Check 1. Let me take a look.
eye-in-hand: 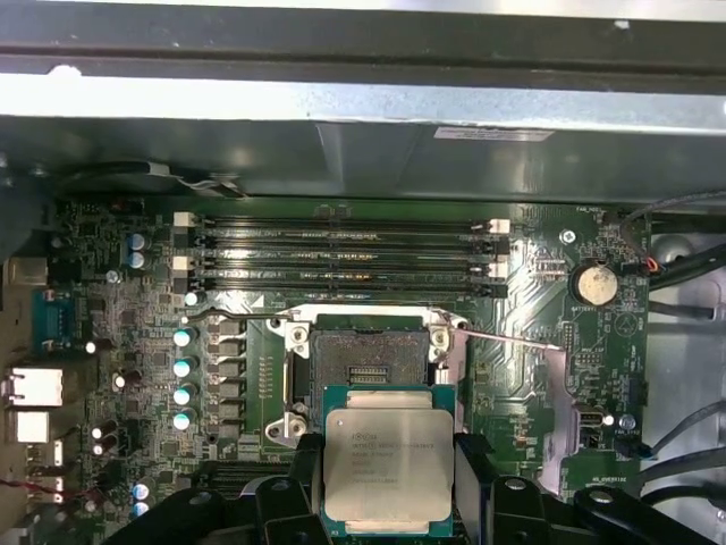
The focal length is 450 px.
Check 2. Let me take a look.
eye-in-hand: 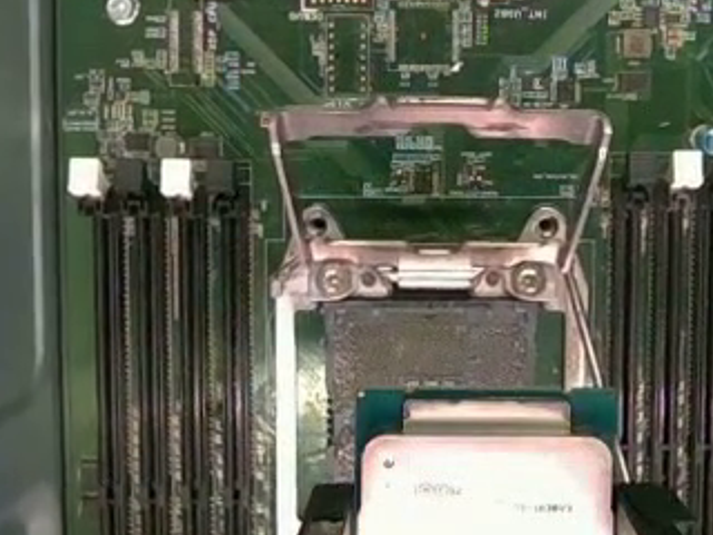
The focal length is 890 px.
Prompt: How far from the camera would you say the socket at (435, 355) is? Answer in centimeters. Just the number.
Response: 21.6

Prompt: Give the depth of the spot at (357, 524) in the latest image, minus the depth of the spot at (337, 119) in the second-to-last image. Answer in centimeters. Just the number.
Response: 7.7

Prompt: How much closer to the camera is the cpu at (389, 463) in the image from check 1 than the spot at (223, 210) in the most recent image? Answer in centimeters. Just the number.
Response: 5.8

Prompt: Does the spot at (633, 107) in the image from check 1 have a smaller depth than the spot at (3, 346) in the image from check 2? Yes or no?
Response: yes

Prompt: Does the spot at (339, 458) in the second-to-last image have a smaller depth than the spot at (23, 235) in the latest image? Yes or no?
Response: yes

